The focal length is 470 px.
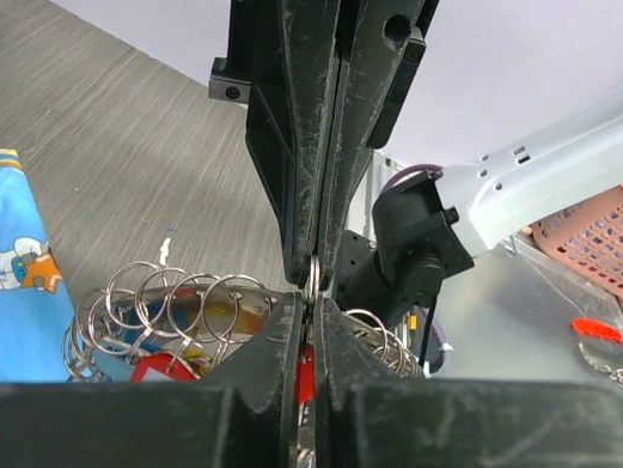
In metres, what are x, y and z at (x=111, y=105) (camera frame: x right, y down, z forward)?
(-0.210, -0.134, 0.495)

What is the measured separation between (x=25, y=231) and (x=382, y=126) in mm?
275

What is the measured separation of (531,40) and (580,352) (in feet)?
1.346

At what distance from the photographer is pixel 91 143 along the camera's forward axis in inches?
17.55

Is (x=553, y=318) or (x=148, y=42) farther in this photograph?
(x=553, y=318)

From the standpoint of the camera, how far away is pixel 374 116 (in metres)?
0.144

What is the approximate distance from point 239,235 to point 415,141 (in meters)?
0.340

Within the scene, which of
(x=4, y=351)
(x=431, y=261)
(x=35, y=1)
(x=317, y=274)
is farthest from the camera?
(x=35, y=1)

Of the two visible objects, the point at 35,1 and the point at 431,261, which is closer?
the point at 431,261

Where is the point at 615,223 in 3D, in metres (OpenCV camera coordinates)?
(0.449, -0.016, 0.688)

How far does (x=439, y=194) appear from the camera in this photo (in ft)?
1.215

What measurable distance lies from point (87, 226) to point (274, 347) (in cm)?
33.8

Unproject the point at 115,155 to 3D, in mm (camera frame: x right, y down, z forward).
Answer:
(-188, -76, 451)

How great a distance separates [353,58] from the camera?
14.0cm

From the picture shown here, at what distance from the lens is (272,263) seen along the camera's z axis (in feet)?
1.502

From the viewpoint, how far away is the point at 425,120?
2.162 feet

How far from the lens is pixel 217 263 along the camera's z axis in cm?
42.4

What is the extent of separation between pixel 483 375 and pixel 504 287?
176 mm

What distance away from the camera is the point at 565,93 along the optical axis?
1.995ft

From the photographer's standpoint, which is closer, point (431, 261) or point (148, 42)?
point (431, 261)

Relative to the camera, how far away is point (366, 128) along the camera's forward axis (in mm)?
143

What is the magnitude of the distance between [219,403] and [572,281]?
2.740ft

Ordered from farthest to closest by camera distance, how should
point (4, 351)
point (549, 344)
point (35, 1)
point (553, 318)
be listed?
point (553, 318) → point (549, 344) → point (35, 1) → point (4, 351)
